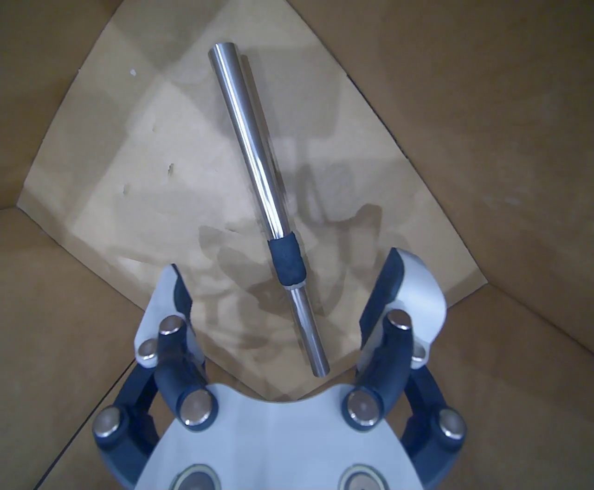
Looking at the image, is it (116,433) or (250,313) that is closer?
(116,433)

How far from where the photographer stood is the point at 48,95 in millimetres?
115

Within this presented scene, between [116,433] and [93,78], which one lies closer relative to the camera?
[116,433]

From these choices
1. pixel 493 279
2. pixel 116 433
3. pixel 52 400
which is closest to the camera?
pixel 116 433

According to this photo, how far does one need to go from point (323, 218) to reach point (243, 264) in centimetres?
6.5

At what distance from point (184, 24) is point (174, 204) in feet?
0.336

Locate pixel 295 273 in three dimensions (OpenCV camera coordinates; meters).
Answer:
(0.005, 0.017, 0.143)

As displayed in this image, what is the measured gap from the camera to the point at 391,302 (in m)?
0.085

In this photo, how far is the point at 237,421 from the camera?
0.054 m

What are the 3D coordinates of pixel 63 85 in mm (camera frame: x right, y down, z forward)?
(-130, -96, 117)

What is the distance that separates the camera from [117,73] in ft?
0.395

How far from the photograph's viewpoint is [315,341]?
16.3 cm

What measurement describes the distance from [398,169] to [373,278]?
7.7cm

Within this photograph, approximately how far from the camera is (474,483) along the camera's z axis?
0.095m

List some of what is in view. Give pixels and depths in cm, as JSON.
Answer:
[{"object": "metal rod", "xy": [253, 153], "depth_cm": 12.3}, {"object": "open cardboard box", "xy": [116, 196], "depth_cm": 14.8}]

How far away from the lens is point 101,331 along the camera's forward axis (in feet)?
0.496

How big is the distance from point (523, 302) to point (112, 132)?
0.889 feet

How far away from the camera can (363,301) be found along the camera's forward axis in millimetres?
173
